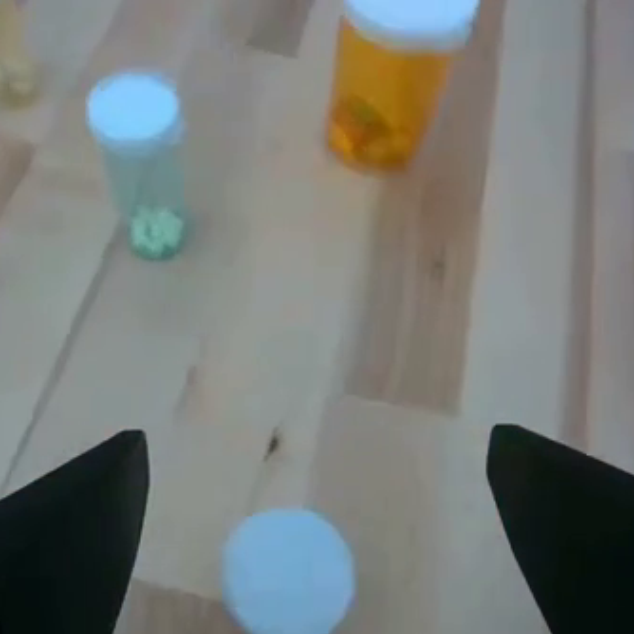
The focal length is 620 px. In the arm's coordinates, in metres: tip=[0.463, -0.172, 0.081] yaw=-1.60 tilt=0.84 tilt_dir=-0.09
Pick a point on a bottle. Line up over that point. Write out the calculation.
Bottle: at (401, 37)
Where the gripper would land: (297, 493)
Error right in the image ≈ 0.035 m
Error up in the image ≈ 0.141 m
Image right, in the arm's axes = (cos(yaw), sin(yaw)) = (cos(-1.60), sin(-1.60)) = (-0.029, -1.000)
Image up, in the arm's axes = (-sin(yaw), cos(yaw)) = (1.000, -0.029)
Move = error right × image right + error up × image up = 0.035 × (-0.029, -1.000) + 0.141 × (1.000, -0.029) = (0.140, -0.039) m
Target = tip + move = (0.463, -0.172) + (0.140, -0.039) = (0.603, -0.211) m
Distance to move = √(0.140² + (-0.039)²) = 0.145 m
Already lined up (within 0.02 m)? 0.145 ≥ 0.02, so no
